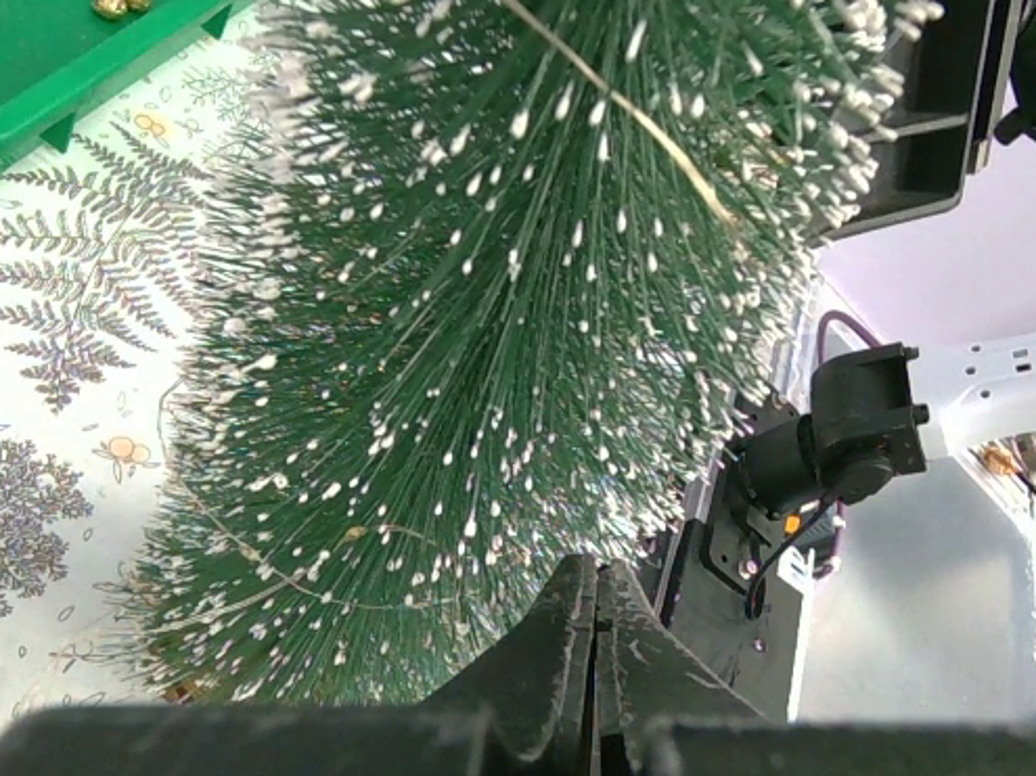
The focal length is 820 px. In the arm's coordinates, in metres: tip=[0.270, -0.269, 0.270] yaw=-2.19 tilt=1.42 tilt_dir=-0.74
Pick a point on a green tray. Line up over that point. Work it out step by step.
Green tray: pixel (26, 57)
Where the gripper would land: (190, 762)
Offset right in the picture: about -0.151 m
Offset up in the picture: about 0.295 m
Picture right, in the arm's axes = (cos(yaw), sin(yaw)) = (cos(-2.19), sin(-2.19)) = (-0.580, -0.814)
Picture up, in the arm's axes = (-sin(yaw), cos(yaw)) = (0.814, -0.580)
Move = offset right * picture right + offset up * picture up = -0.151 * (-0.580, -0.814) + 0.295 * (0.814, -0.580) = (0.328, -0.048) m
Goal = tip + move = (0.270, -0.269) + (0.328, -0.048) = (0.598, -0.317) m
Length of the move = sqrt(0.328^2 + (-0.048)^2) = 0.331 m
Lined up before moving (within 0.02 m)? 0.331 >= 0.02, so no
